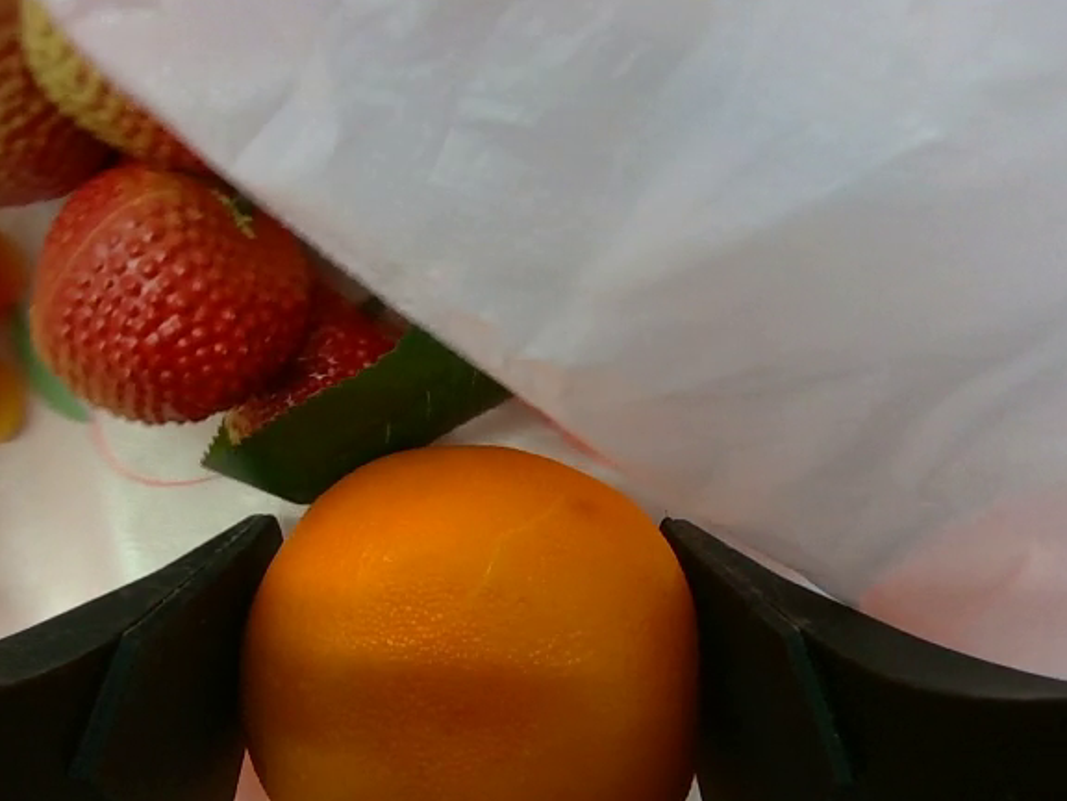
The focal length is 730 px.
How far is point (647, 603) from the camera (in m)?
0.108
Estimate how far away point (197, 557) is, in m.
0.120
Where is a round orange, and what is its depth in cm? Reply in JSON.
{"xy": [471, 640], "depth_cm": 9.8}
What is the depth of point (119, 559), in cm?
15.6
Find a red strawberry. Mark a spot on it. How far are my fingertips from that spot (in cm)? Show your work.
Where the fingertips would meet: pixel (467, 535), depth ≈ 14.9 cm
Red strawberry: pixel (169, 312), depth ≈ 10.4 cm
Ahead = object depth - fingertip depth = 10.4 - 14.9 = -4.5 cm
Right of the fingertips ≈ -4.3 cm
Down from the fingertips ≈ -3.8 cm
Straight-line distance = √(ahead² + right² + down²) = √((-4.5)² + (-4.3)² + (-3.8)²) = 7.3 cm
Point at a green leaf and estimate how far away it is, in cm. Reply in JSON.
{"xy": [354, 427], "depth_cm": 12.4}
